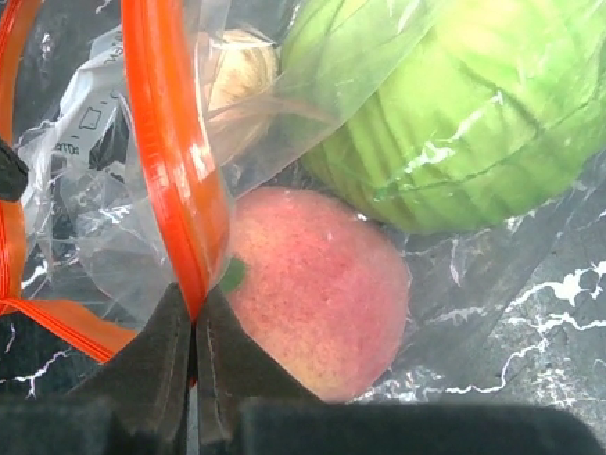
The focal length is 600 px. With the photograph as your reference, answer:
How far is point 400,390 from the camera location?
23.4cm

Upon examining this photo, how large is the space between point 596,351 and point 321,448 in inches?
8.62

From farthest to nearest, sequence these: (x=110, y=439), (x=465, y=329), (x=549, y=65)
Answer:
(x=465, y=329) → (x=549, y=65) → (x=110, y=439)

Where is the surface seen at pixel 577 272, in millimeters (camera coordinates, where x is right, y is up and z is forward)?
(95, -16, 229)

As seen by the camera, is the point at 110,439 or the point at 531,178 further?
the point at 531,178

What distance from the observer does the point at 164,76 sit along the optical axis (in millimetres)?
102

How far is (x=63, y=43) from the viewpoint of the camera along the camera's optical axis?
0.265 metres

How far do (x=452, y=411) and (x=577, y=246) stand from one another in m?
0.212

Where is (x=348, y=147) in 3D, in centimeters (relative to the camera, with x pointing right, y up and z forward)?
(1.2, 2.3, 17.6)

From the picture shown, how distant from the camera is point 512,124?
6.38 inches

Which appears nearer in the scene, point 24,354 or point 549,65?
point 549,65

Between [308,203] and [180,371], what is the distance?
0.330 ft

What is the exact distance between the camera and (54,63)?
0.870 feet

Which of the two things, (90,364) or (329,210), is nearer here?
(329,210)

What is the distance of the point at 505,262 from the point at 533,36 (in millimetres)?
99

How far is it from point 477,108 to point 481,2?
0.085ft

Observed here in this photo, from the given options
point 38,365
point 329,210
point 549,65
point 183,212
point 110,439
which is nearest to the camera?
point 110,439

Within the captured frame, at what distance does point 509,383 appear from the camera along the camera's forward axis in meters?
0.229

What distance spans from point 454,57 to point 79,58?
0.178 m

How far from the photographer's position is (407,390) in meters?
0.234

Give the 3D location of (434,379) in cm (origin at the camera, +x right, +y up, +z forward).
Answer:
(4.7, -5.6, 23.3)

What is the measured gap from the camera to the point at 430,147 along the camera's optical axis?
166 millimetres

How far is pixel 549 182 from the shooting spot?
0.178 metres
